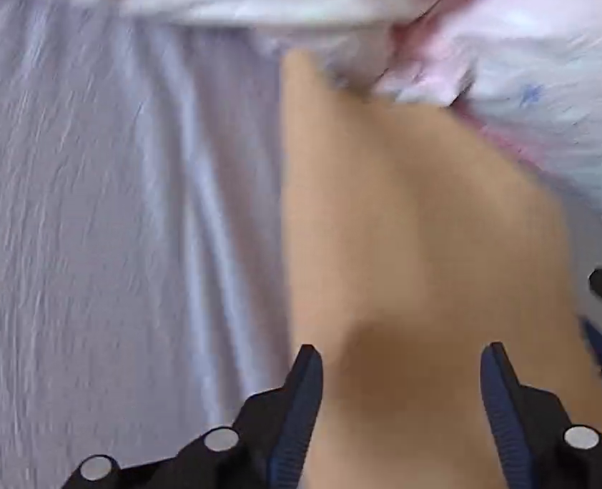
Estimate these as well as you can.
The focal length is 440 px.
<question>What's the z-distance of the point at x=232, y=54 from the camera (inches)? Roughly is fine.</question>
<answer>about 9 in</answer>
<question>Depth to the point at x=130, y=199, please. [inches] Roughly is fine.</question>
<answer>about 6 in</answer>
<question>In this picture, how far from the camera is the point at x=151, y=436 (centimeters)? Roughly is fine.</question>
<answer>about 13 cm</answer>
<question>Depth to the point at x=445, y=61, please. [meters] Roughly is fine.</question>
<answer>about 0.27 m</answer>
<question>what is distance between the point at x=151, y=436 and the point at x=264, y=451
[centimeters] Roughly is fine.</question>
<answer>about 7 cm</answer>
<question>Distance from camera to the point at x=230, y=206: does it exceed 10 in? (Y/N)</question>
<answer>N</answer>
